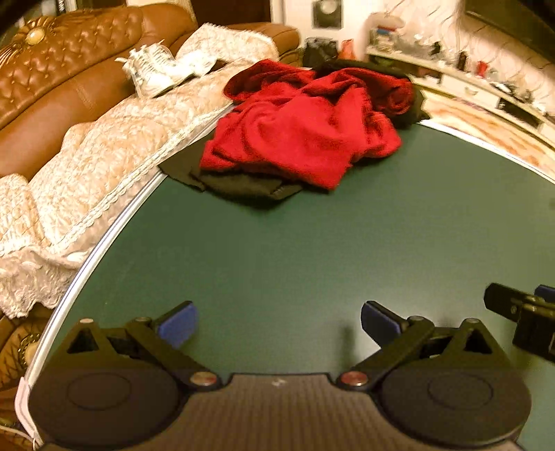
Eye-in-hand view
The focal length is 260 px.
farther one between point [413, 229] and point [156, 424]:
Point [413, 229].
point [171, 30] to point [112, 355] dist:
159.9cm.
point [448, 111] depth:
41.3cm.
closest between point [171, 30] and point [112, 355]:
Point [112, 355].
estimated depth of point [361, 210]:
22.2cm.
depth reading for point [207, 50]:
89.7cm.
